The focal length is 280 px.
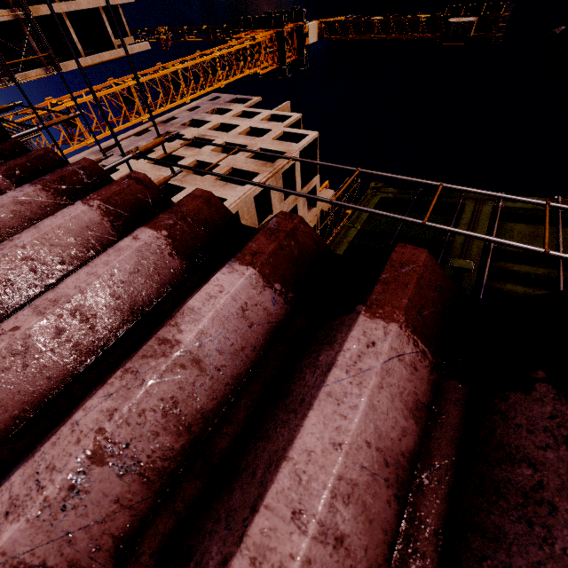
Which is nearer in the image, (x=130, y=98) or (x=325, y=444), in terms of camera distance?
(x=325, y=444)

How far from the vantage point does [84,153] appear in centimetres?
2788

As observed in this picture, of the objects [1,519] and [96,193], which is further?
[96,193]

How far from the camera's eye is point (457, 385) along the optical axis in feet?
2.66

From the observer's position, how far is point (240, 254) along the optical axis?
1.06 metres

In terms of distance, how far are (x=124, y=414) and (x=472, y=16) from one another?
48.2 m

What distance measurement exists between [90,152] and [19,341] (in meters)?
35.1

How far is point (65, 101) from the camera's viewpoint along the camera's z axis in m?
18.5

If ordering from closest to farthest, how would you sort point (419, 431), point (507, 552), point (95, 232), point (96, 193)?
1. point (507, 552)
2. point (419, 431)
3. point (95, 232)
4. point (96, 193)

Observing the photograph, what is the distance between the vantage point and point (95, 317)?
3.30ft

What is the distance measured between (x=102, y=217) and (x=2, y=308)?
558mm

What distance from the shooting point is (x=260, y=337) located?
37.1 inches

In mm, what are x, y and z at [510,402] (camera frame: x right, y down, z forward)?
(568, 297, 711)

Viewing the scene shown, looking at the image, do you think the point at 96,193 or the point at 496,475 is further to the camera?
the point at 96,193

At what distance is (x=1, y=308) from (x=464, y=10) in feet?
160

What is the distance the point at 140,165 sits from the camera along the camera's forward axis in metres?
24.7

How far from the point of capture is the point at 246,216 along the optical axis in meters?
21.0

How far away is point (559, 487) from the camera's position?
0.55 metres

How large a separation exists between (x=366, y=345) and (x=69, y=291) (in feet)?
3.32

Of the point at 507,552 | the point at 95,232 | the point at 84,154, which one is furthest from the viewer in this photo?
the point at 84,154

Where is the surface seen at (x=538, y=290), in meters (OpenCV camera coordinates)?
(1.88, 0.05, 2.10)

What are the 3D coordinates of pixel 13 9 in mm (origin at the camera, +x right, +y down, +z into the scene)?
(-22614, -22986, 23766)

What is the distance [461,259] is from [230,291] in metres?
2.26
